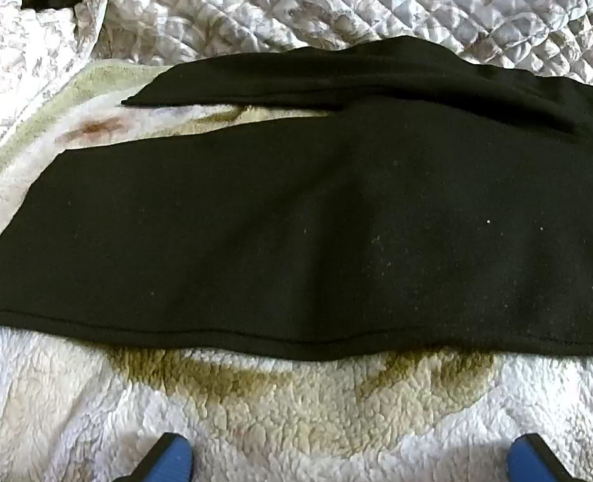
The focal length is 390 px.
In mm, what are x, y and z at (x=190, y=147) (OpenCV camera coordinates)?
(-66, -60, 230)

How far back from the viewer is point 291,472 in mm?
94

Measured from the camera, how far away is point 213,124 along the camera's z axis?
27.1 centimetres

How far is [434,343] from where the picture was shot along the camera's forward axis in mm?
115

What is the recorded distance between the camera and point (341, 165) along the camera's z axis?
0.190 metres

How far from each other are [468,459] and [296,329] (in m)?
0.070

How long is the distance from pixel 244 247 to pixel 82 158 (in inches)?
6.32

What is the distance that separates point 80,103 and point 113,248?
257 mm

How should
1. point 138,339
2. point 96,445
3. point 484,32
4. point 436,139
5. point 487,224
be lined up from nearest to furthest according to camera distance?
point 96,445 < point 138,339 < point 487,224 < point 436,139 < point 484,32

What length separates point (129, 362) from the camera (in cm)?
12.8

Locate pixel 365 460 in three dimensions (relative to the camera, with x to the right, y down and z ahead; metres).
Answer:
(0.018, 0.061, 0.094)

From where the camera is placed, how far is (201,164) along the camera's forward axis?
21.1 cm

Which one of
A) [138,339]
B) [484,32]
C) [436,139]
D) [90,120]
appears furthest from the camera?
[484,32]

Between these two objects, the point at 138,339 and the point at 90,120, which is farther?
the point at 90,120

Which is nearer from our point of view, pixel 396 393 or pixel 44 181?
pixel 396 393

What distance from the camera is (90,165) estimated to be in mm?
226

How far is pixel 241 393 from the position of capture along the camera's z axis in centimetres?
11.5

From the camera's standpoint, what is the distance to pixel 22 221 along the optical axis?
0.627 feet

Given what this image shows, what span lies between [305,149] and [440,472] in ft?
0.559

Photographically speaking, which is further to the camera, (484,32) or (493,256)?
(484,32)

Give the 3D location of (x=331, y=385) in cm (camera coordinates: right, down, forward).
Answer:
(1.1, 4.5, 11.3)

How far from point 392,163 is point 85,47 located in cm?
42.2

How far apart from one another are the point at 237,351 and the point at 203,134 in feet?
0.553
